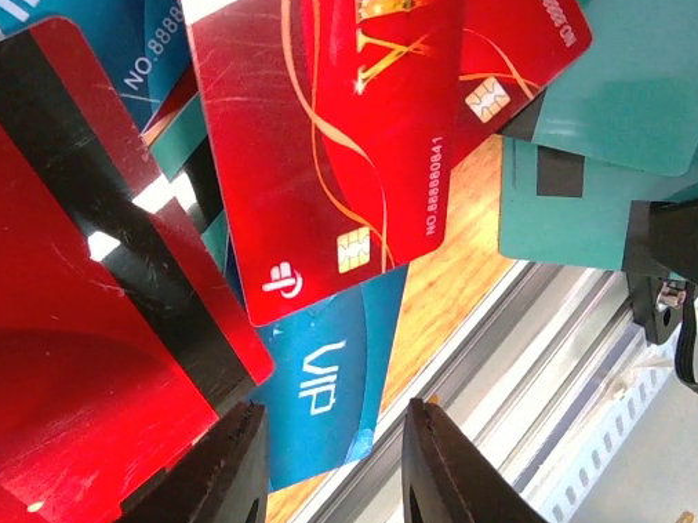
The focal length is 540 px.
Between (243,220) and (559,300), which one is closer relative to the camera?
(243,220)

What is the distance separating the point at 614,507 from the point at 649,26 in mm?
284

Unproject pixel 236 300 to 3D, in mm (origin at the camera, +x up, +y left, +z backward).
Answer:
(-8, 24, -114)

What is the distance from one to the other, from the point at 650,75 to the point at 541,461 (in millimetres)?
169

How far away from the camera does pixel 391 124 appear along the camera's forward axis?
10.9cm

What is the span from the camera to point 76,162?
86mm

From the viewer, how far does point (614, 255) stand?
6.38 inches

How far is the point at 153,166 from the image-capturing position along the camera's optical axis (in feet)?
0.31

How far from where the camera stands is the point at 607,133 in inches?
5.53

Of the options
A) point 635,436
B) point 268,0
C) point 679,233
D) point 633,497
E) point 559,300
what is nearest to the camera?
point 268,0

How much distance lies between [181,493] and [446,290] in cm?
11.2

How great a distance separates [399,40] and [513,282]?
0.401 ft

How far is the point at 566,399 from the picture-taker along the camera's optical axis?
0.24 m

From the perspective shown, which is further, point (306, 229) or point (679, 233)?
point (679, 233)

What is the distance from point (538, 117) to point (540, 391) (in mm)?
122

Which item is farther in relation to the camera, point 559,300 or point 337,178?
point 559,300

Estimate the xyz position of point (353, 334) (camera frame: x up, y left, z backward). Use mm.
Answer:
(-19, -1, -141)

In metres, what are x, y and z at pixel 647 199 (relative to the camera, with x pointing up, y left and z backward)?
(0.017, -0.082, -0.150)

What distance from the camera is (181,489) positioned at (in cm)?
6.5

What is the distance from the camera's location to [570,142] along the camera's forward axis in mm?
143

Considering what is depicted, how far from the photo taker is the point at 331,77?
0.10m

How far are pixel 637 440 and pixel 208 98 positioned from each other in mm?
314

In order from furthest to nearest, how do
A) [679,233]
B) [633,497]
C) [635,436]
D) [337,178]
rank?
1. [633,497]
2. [635,436]
3. [679,233]
4. [337,178]
